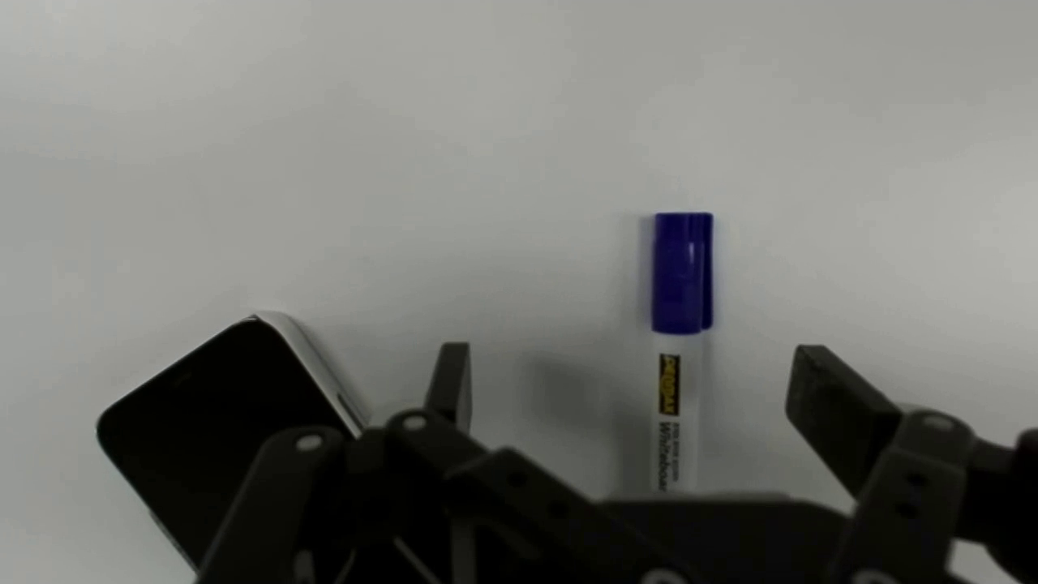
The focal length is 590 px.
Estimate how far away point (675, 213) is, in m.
0.180
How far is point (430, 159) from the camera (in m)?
0.187
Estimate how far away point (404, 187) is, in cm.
18.9
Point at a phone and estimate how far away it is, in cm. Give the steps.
Pixel: (254, 386)
Edges: (141, 497), (316, 353)
Apparent size = √((316 - 141)² + (497 - 353)²) = 227 px
Real size ≈ 7.3 cm
Depth = focal length · real size / apparent size = 590 · 7.3 / 227 = 19.0 cm
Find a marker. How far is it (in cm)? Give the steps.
Pixel: (683, 246)
Edges: (653, 351), (702, 352)
Apparent size = √((702 - 653)² + (352 - 351)²) = 49 px
Real size ≈ 1.5 cm
Depth = focal length · real size / apparent size = 590 · 1.5 / 49 = 18.1 cm
